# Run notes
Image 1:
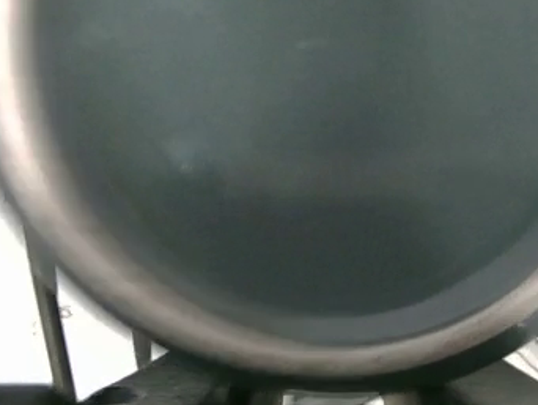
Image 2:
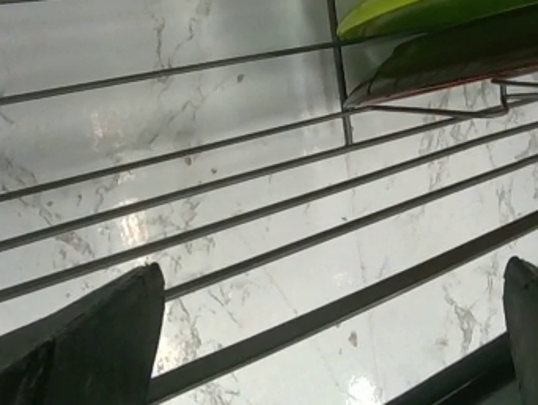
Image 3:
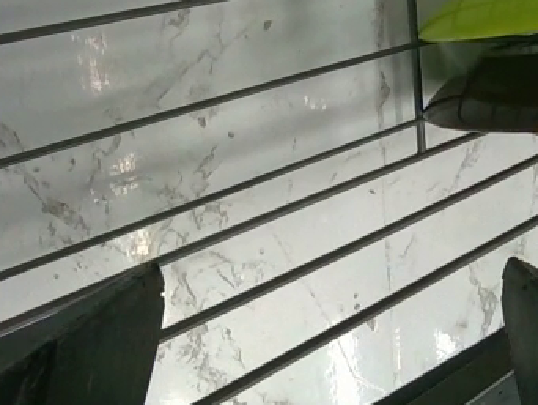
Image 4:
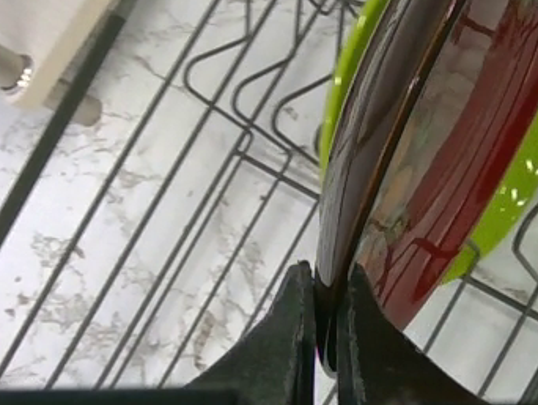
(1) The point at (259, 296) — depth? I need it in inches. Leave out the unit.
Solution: 14.1
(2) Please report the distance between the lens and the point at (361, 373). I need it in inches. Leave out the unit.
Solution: 3.3
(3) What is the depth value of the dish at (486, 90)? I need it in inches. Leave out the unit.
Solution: 6.7
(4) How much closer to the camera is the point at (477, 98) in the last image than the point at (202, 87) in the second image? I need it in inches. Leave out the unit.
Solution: 3.7
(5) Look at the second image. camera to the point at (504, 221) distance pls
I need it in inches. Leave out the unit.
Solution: 14.5
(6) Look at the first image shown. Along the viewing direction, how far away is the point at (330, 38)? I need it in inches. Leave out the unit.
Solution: 2.4
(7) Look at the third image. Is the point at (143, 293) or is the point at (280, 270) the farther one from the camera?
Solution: point at (280, 270)
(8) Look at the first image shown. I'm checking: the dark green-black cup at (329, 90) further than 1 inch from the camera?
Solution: Yes.
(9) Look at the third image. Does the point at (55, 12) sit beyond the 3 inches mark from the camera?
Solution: Yes.
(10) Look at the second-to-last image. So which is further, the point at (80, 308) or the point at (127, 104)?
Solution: point at (127, 104)
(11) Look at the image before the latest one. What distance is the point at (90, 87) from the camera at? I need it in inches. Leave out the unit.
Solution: 7.9
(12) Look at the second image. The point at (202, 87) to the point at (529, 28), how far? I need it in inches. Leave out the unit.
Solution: 5.2
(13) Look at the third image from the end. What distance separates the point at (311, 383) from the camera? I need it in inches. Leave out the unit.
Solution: 12.4
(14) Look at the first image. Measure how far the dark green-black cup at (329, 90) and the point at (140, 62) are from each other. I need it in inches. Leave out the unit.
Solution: 0.8
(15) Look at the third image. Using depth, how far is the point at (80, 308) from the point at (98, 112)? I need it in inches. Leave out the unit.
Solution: 4.0
